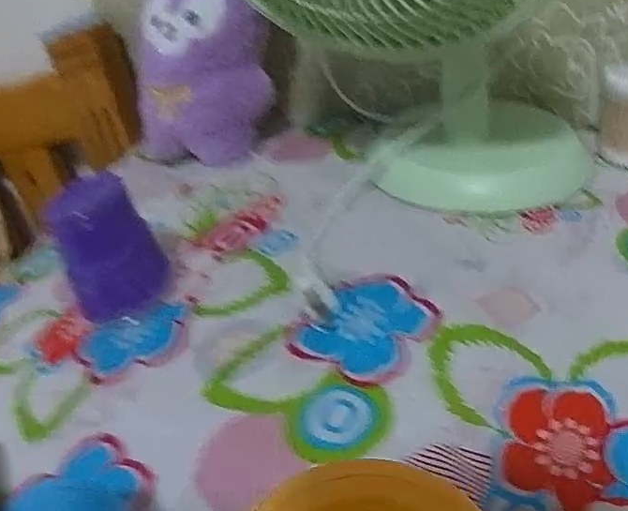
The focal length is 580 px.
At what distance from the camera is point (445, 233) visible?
0.357 metres

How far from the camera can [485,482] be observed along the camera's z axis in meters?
0.210

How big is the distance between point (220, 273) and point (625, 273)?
0.248 m

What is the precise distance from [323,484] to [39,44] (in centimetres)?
67.5

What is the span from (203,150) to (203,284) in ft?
0.594

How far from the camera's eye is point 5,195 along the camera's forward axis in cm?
75.8

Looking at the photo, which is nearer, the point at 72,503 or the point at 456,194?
the point at 72,503

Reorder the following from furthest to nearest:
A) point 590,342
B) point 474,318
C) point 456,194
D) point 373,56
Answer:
point 456,194
point 373,56
point 474,318
point 590,342

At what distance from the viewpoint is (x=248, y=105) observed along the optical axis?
1.583ft

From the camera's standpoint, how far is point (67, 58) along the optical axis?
549 millimetres

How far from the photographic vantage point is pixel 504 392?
0.807ft

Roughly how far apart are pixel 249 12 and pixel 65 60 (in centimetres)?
22.6

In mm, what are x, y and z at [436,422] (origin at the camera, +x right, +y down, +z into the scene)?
(53, 72, 240)

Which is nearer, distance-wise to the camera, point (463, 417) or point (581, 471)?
point (581, 471)

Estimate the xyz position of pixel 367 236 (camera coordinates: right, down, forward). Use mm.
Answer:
(34, -12, 371)

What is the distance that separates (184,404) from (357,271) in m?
0.128

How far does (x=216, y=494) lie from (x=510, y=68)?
0.421 m

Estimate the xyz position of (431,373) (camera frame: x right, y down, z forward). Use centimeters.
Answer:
(5.5, 5.5, 26.4)

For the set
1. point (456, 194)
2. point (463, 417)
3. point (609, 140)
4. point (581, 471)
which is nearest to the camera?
point (581, 471)

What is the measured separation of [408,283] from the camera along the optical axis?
1.060ft

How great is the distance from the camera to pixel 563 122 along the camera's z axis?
429 millimetres

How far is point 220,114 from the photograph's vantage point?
18.87 inches
